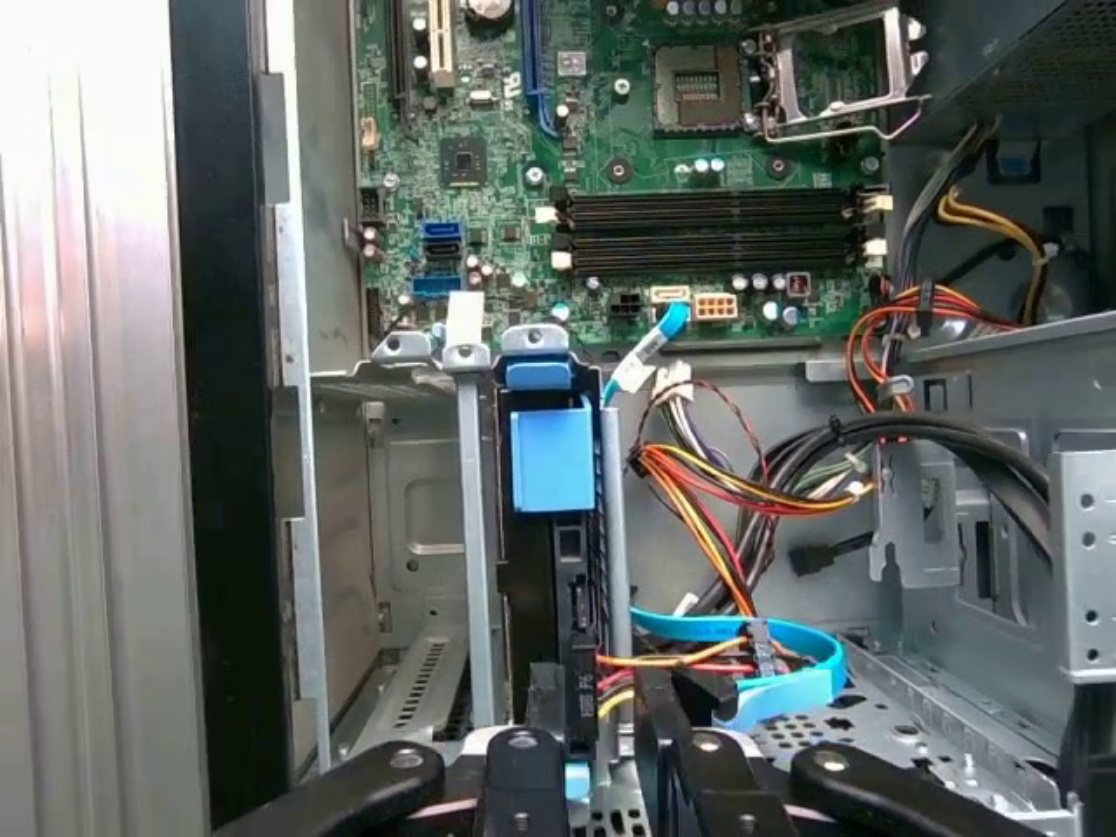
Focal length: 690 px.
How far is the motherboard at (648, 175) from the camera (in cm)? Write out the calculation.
True size ≈ 24.1 cm
Edge pixels: (360, 175), (879, 175)
Size in the image = 879 - 360 = 519 px
Distance = focal length × true size / size in the image = 690 × 24.1 / 519 = 32.0 cm
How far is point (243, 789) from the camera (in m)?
0.159
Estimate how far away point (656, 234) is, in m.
0.315
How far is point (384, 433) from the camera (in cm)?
33.0
